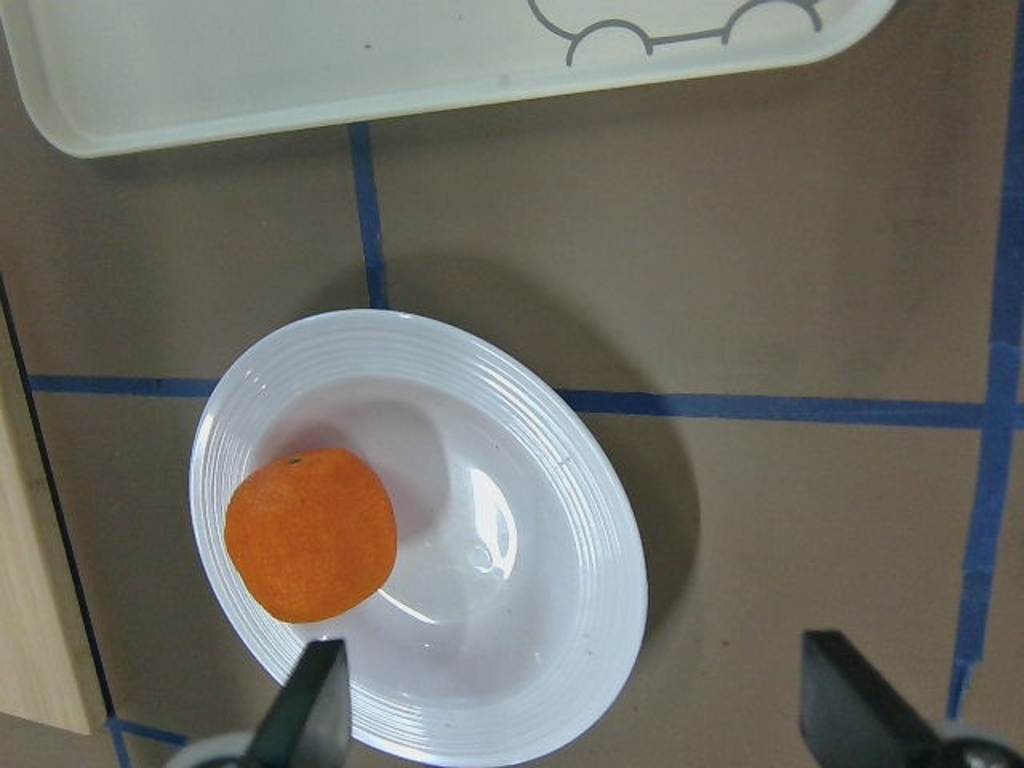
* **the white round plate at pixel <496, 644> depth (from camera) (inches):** 13.8
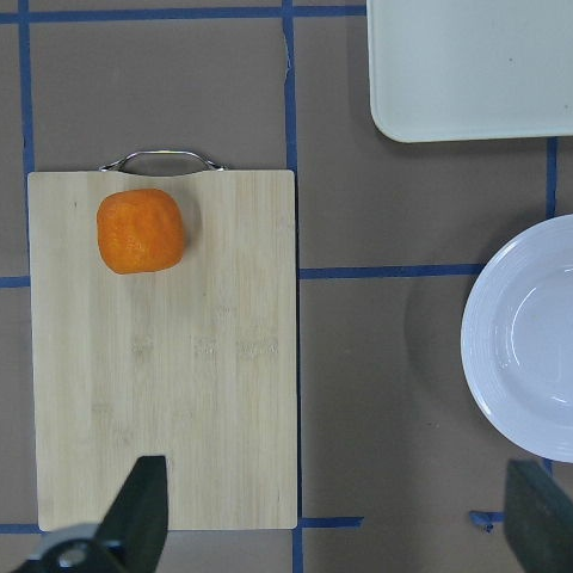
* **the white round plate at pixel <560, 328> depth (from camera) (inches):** 20.3
